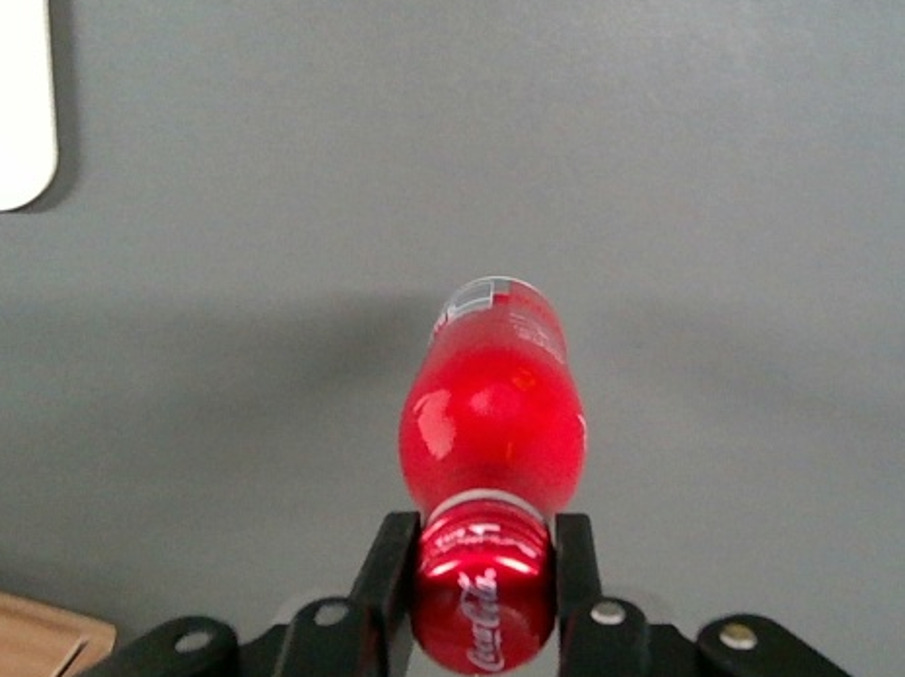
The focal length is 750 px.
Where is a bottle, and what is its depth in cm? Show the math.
Pixel: (491, 425)
Endpoints: (405, 475), (579, 475)
Size in pixels = 579 - 405 = 174 px
True size ~ 4.3 cm
Depth = focal length * true size / size in pixels = 750 * 4.3 / 174 = 18.5 cm
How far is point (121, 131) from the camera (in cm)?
42.3
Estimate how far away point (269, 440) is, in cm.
47.2
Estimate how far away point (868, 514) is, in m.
0.522
